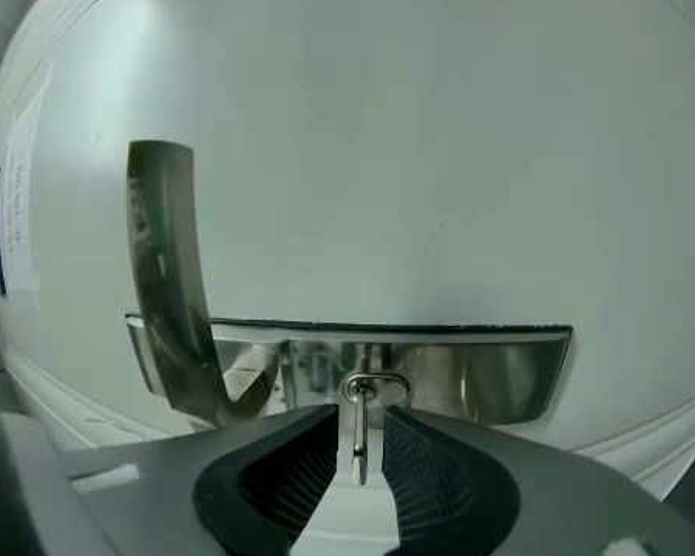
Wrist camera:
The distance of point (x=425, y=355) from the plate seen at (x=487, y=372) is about 39 millimetres.
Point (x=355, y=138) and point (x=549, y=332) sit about 143 millimetres from each other.
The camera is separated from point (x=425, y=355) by 119 millimetres.
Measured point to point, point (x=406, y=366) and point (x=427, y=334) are 21 millimetres apart.
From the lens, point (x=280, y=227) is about 105 millimetres away.
